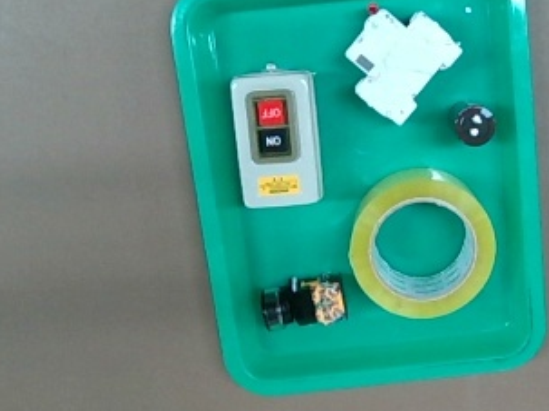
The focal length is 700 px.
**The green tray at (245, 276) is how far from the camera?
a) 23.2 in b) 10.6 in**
a

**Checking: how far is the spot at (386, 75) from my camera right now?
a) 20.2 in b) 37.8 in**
a

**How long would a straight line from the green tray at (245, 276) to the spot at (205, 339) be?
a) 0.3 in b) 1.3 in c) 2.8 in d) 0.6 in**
c

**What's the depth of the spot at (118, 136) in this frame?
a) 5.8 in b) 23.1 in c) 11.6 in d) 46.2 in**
b

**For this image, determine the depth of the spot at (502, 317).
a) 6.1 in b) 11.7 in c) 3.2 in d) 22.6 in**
d

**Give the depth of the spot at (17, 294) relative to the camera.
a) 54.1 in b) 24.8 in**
b

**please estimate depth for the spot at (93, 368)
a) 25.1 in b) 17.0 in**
a

